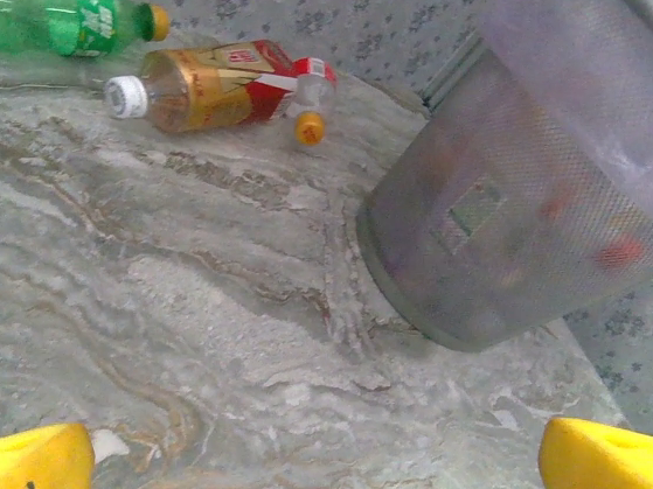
If the green bottle at column 40, row 22 were pushed directly toward the centre of the photo, which way would it move in the image, right or left?

right

If this photo were flipped horizontally, left to right, would the green bottle at column 40, row 22 be on the right or left side of the small bottle at column 314, row 98?

right

Suppose the amber bottle at column 208, row 85 gets nudged to the right in the picture; would it end up more centred?

yes

Would moving the gripper left in the camera's view bring it closer to the amber bottle at column 208, row 85?

yes

